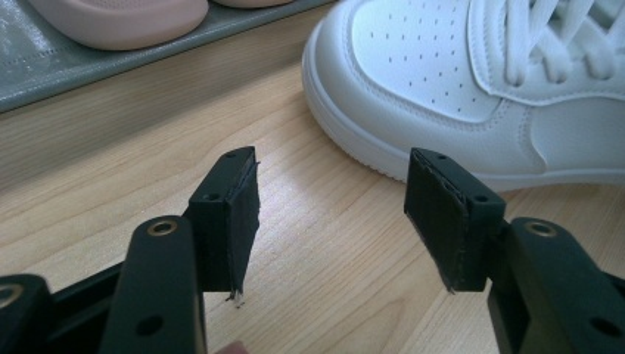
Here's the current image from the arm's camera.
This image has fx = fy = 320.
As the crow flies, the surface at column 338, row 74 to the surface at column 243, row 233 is 10.6cm.
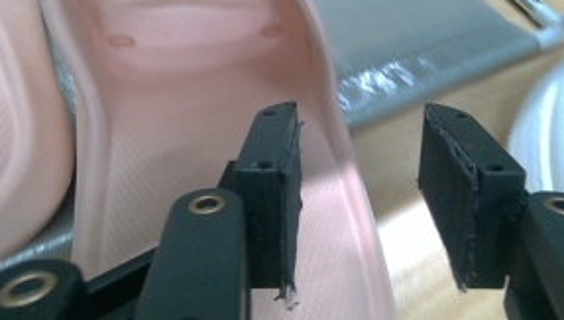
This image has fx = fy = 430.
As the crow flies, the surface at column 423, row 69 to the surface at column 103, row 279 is 19.0cm.
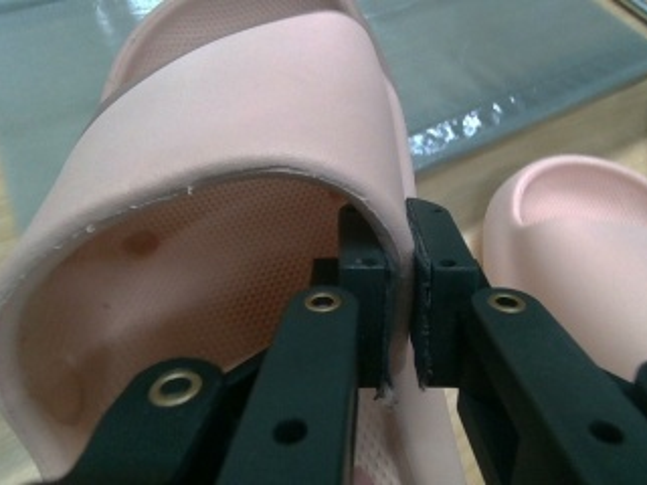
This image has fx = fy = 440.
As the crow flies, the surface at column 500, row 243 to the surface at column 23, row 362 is 17.6cm.
